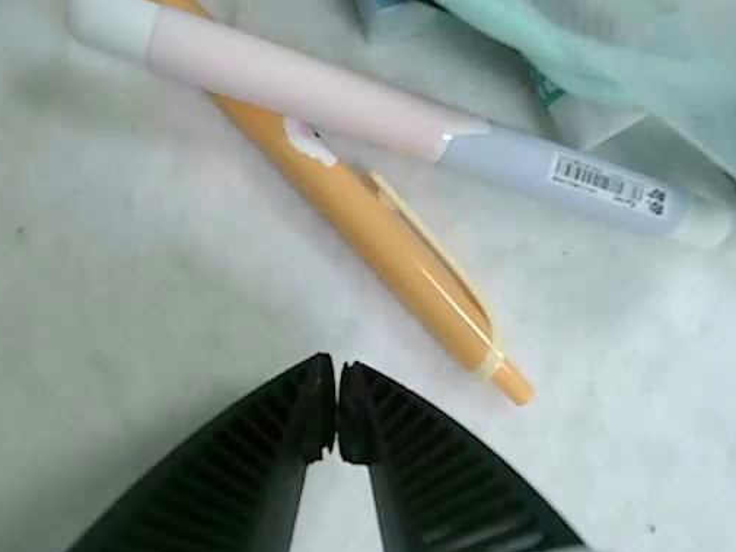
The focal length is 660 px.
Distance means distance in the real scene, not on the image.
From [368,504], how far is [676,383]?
0.071 m

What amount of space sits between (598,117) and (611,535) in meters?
0.088

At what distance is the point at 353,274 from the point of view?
0.444 feet

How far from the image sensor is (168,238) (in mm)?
132

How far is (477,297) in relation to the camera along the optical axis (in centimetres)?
13.4

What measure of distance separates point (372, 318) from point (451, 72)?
56 mm

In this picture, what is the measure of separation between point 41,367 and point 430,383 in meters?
0.076

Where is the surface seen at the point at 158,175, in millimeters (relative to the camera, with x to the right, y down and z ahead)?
(-42, -20, 135)

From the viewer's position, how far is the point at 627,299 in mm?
142

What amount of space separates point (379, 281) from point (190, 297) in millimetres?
38

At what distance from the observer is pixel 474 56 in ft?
0.479

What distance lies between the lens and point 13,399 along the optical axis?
126mm

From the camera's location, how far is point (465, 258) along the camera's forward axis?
138 millimetres

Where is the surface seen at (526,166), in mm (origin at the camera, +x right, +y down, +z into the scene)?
(32, -22, 134)

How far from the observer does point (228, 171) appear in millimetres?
135

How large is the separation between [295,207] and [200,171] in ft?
0.067

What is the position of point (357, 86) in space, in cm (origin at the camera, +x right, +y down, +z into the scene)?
(-0.2, -3.4, 12.1)

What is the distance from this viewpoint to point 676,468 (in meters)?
0.137
